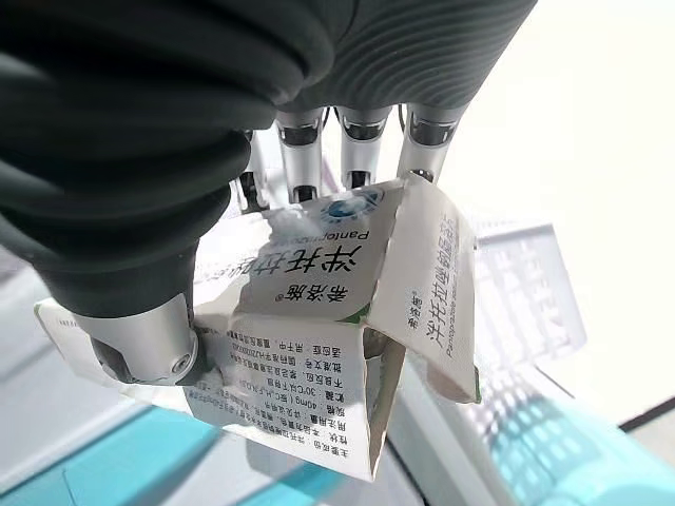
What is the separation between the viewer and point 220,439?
204 mm

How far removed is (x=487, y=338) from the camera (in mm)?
271

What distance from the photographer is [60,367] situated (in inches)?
8.64

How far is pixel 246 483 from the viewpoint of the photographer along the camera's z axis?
208mm

